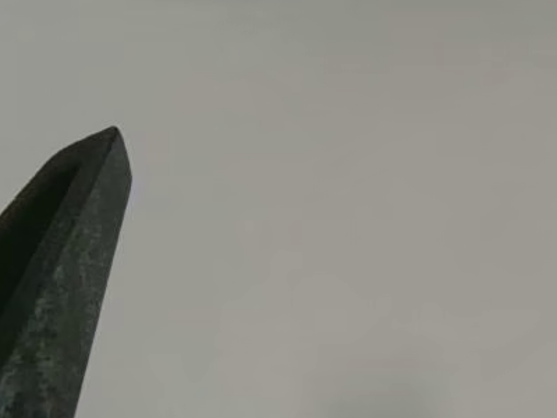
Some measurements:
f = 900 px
Operator: I need the actual distance from the point at [24, 266] to the point at [372, 112], not the on-screen one. Report lengths in centimeters. Use a full sentence.
Robot: The point at [372, 112] lies at a distance from the point at [24, 266] of about 24.4 cm.
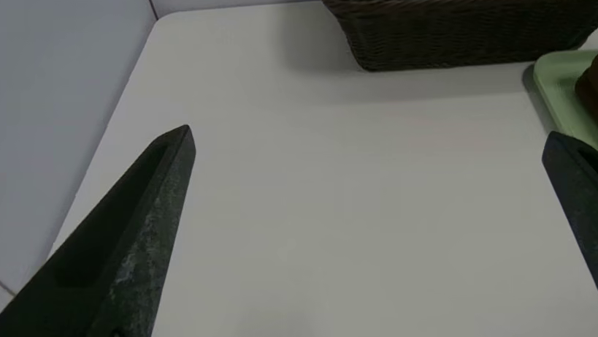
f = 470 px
Operator: I need the actual distance from the point at [454, 80] to the point at [526, 143], not the on-screen one. Report lengths in centimeters. Use a full sentence.
Robot: The point at [526, 143] lies at a distance from the point at [454, 80] of about 10.4 cm.
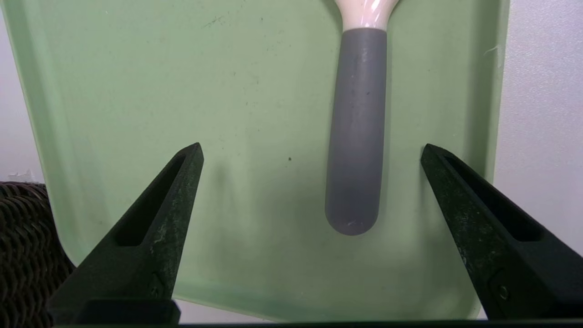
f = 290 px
Operator: I need the actual distance from the point at [551, 265] to the point at [208, 95], not the on-screen one. Report lengths in centimeters. Use a full sentence.
Robot: The point at [208, 95] lies at a distance from the point at [551, 265] of about 14.9 cm.
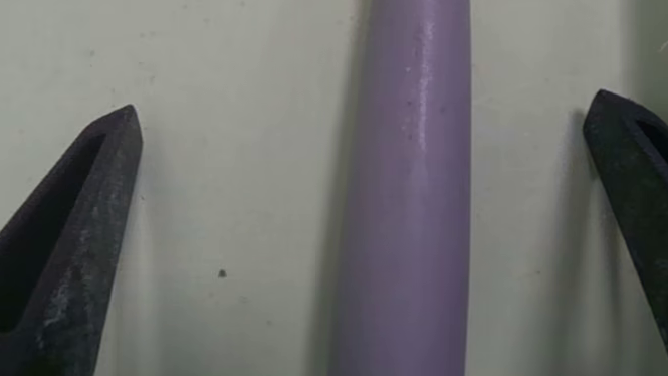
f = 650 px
Operator: I need the actual distance from the point at [195, 186] to the point at [394, 322], not the on-screen one. Report lengths in centimeters. Use a full sentence.
Robot: The point at [394, 322] lies at a distance from the point at [195, 186] of about 5.1 cm.
